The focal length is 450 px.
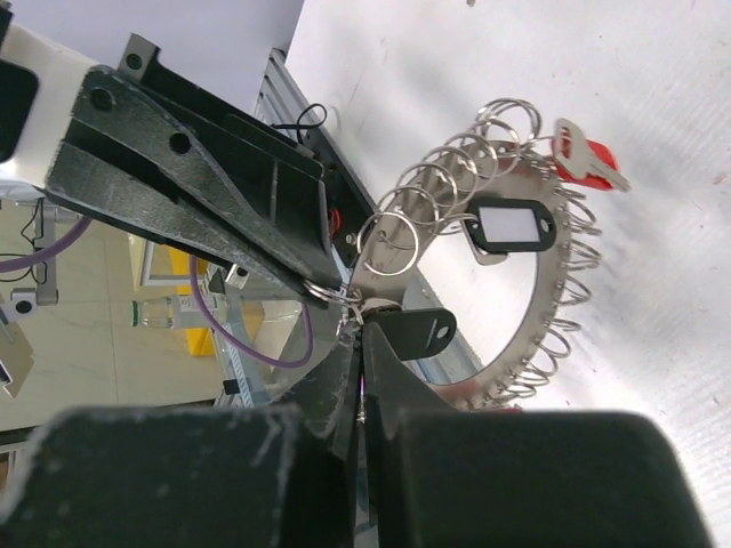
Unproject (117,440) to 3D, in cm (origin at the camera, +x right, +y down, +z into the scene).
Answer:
(-1.9, 1.2, 3.3)

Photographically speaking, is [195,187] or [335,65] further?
[335,65]

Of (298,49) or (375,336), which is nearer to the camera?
(375,336)

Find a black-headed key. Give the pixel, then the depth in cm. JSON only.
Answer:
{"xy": [416, 333], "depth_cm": 16.6}

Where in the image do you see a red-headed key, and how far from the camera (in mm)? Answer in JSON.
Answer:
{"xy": [583, 155], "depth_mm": 184}

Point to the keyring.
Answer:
(552, 291)

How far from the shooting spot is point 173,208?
0.167 meters

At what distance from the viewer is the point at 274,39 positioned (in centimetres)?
67.7

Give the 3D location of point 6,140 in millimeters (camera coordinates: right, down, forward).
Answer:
(-145, -55, 176)

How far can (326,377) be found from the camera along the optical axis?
9.5 cm

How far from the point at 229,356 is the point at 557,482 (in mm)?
894

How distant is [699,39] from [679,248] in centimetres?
10.6

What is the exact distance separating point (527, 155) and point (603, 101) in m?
0.133

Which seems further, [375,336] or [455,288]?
[455,288]

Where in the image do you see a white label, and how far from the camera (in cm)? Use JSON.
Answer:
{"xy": [511, 227], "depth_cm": 16.7}

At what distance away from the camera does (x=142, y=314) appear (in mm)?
776

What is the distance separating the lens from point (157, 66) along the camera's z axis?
18.4 cm

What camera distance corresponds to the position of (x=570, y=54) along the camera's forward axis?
11.08 inches

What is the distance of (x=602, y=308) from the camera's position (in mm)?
266

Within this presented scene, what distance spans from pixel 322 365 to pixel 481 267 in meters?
0.262

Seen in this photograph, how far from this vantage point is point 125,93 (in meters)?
0.163

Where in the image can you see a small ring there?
(328, 292)
